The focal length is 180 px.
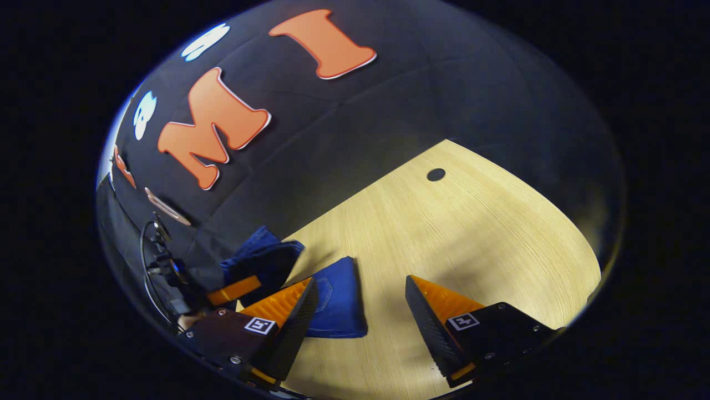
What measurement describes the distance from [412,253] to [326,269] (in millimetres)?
201

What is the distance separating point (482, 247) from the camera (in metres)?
0.244

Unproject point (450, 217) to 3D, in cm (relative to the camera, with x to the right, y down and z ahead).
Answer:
(19.6, 3.1, 33.3)

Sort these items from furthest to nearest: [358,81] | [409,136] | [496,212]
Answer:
[409,136], [358,81], [496,212]

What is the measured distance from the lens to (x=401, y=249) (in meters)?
0.357

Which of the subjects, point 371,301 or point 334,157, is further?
point 334,157

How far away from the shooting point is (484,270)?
0.214 metres

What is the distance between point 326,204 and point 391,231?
1.006 feet

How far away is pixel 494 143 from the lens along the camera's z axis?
502 mm

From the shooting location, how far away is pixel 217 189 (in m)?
0.477

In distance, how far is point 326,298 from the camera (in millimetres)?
315

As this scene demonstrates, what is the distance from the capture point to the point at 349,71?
322mm

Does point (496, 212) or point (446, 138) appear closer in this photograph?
point (496, 212)

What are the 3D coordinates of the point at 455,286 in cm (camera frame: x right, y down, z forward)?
(16.4, 15.4, 23.1)

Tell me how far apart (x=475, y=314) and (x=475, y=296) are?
0.205 metres

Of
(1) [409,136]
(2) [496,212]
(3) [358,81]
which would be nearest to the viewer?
(2) [496,212]

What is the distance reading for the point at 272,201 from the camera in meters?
0.576

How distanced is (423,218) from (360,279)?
20.7 cm

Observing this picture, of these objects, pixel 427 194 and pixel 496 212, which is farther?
pixel 427 194

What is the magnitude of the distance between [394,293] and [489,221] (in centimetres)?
23.7

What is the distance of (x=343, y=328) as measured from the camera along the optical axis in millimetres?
243

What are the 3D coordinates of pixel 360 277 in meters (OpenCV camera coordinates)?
(0.009, 0.186, 0.367)

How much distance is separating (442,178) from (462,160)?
0.093m
